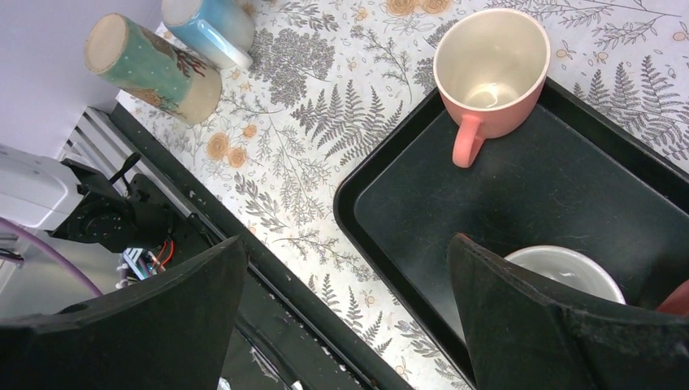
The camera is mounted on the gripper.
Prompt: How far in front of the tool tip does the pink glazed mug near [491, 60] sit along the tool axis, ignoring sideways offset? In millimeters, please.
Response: Still 211 mm.

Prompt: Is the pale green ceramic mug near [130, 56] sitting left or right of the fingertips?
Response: Left, as far as I can tell.

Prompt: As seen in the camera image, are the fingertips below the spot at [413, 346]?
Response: No.

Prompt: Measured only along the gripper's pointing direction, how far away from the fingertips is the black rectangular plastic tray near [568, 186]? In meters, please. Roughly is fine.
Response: The black rectangular plastic tray near [568, 186]: 0.13 m.

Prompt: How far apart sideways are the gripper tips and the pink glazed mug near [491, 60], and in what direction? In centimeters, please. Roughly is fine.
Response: Something like 13 cm right.

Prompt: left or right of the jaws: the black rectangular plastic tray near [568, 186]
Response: right

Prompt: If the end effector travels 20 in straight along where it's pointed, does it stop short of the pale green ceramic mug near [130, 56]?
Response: No.

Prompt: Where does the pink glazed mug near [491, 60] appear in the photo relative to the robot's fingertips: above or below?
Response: The pink glazed mug near [491, 60] appears above the robot's fingertips in the photo.

